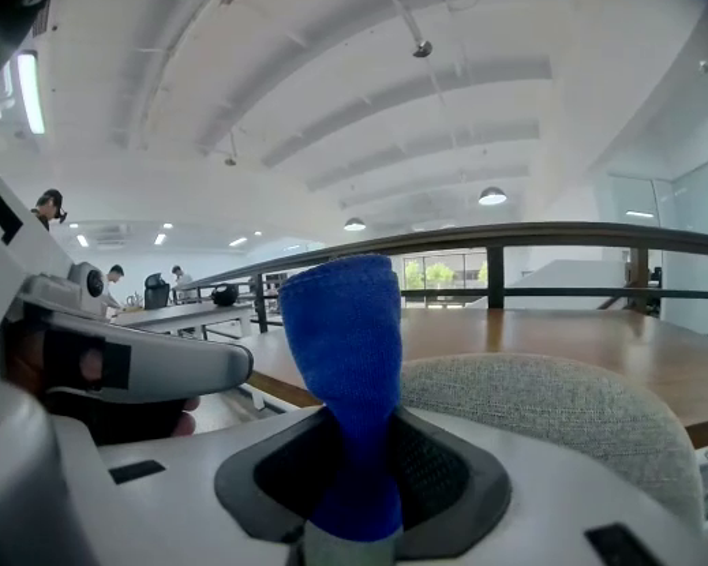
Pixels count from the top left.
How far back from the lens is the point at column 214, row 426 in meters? around 1.116 m
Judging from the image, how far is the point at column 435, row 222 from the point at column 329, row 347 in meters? around 7.350 m
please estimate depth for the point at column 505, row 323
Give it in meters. around 0.410 m
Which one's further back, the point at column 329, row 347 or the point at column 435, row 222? the point at column 435, row 222
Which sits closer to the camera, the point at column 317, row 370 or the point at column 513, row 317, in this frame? the point at column 317, row 370
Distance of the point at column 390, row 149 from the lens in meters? around 4.013 m
